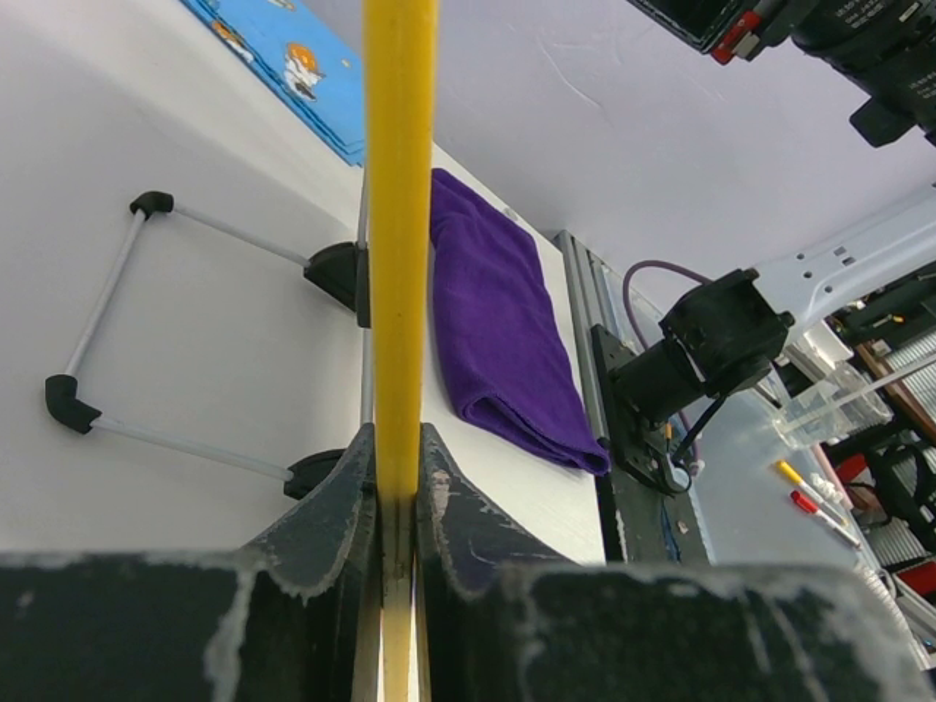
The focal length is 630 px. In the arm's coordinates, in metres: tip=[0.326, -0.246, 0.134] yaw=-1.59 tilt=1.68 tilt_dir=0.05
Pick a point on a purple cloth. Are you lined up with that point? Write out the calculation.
Purple cloth: at (506, 369)
Where the gripper would land if lowered vertically: (187, 625)
Error right in the picture: about 0.178 m
Error up in the picture: about 0.223 m
Picture right, in the arm's axes = (cos(yaw), sin(yaw)) = (cos(-1.59), sin(-1.59)) = (-0.019, -1.000)
Picture up, in the arm's axes = (-sin(yaw), cos(yaw)) = (1.000, -0.019)
Move = error right * picture right + error up * picture up = 0.178 * (-0.019, -1.000) + 0.223 * (1.000, -0.019) = (0.220, -0.182) m
Target = tip + move = (0.326, -0.246) + (0.220, -0.182) = (0.546, -0.428) m
Length of the move = sqrt(0.220^2 + (-0.182)^2) = 0.286 m
Lined up (within 0.02 m)? 0.286 >= 0.02, so no
